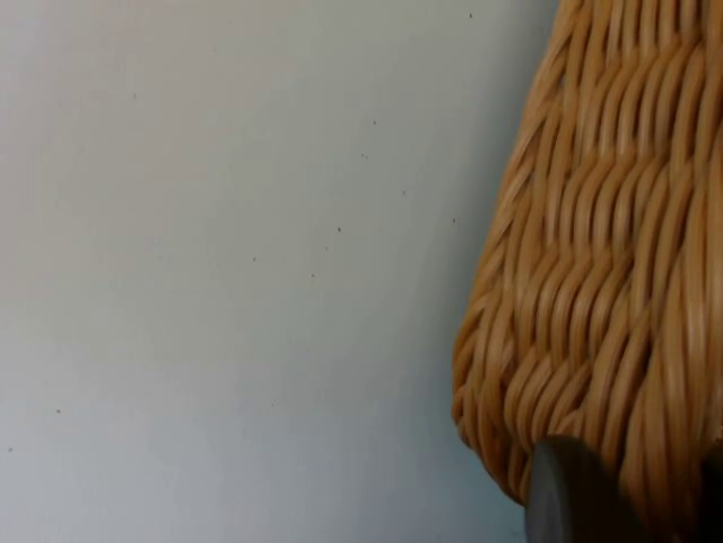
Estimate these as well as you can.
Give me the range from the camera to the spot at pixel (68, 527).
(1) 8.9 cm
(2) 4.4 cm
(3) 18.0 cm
3
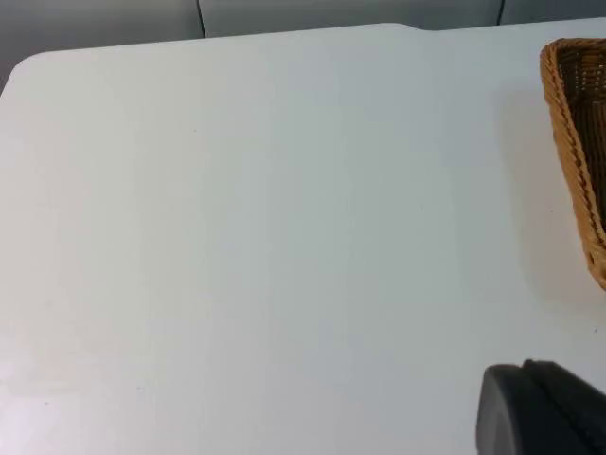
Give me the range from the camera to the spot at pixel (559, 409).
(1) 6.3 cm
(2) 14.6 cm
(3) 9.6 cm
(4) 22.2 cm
3
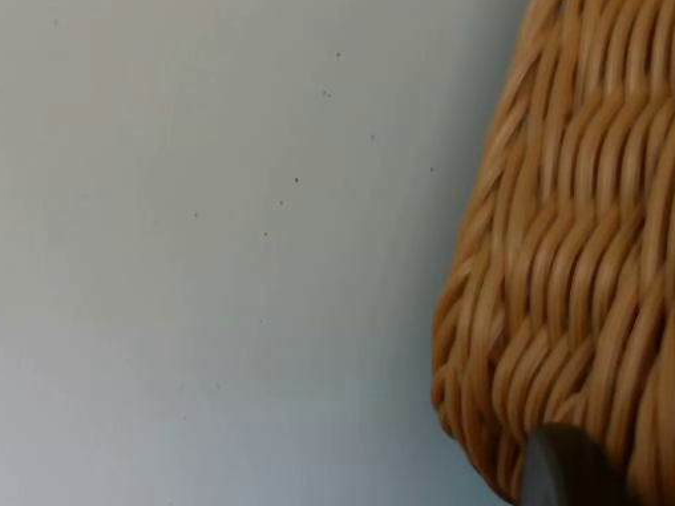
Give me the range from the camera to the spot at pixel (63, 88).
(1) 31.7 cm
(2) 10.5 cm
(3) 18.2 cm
3
